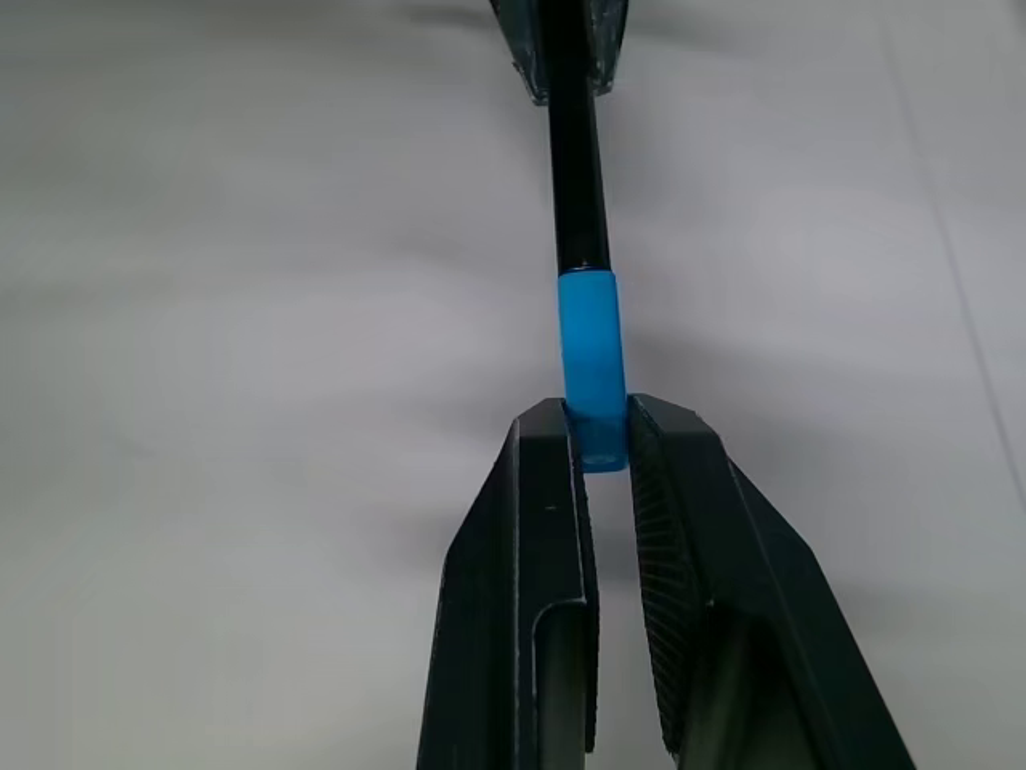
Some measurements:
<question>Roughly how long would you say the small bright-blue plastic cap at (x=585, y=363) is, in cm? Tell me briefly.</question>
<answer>Roughly 3.2 cm.</answer>
